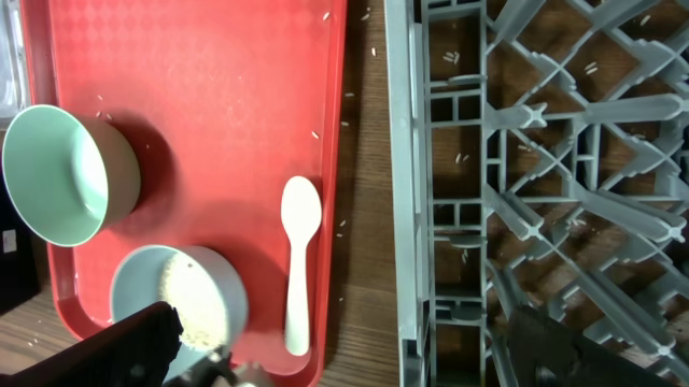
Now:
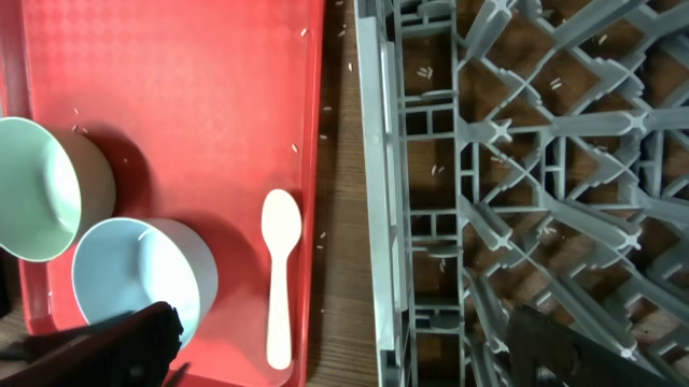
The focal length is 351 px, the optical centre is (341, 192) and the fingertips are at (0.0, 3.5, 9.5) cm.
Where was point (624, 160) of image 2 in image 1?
[665, 149]
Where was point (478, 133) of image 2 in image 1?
[507, 120]
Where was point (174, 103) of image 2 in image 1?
[196, 90]
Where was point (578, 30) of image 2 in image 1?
[618, 10]
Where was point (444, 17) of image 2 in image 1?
[473, 0]
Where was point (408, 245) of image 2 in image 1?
[430, 235]
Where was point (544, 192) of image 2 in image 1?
[575, 183]
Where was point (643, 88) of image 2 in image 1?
[688, 72]
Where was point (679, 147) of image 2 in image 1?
out of view
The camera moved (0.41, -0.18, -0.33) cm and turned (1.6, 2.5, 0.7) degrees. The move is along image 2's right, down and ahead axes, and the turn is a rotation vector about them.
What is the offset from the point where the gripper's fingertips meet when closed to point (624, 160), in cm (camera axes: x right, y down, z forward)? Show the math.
In image 1: (665, 149)
Lens distortion: small
Without the rotation = (665, 149) rotated by (-1.6, -2.5, -0.7) degrees = (636, 157)
Disparity in x = 636 - 624 = 12 px
Pixels from centre = 636 - 341 = 295 px
Depth = (focal length × move right - pixels from centre × move ahead) / disparity = (351 × 0.41 - 295 × (-0.33)) / 12 = (143.91 - (-97.35)) / 12 = 241.26 / 12 = 20.1 cm
Right of the camera ≈ 16.5 cm
Down from the camera ≈ -1.8 cm
From the fingertips = (right, down, depth) - fingertips = (16.5, -1.8, 20.1) - (0.0, 3.5, 9.5) = (16.5, -5.3, 10.6) cm
Between the fingers? no
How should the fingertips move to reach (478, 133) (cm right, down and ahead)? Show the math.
In image 1: (507, 120)
Lens distortion: small
Without the rotation = (507, 120) rotated by (-1.6, -2.5, -0.7) degrees = (487, 130)
Disparity in x = 487 - 478 = 9 px, too small to triangulate
Estimated depth ≈ 19.1 cm
Right of the camera = (x - centre x) × depth / focal length = (478 - 341) × 19.1 / 351 = 7.5 cm
Down from the camera = (y - centre y) × depth / focal length = (133 - 192) × 19.1 / 351 = -3.2 cm
From the fingertips = (right, down, depth) - fingertips = (7.5, -3.2, 19.1) - (0.0, 3.5, 9.5) = (7.5, -6.7, 9.6) cm
Between the fingers? no
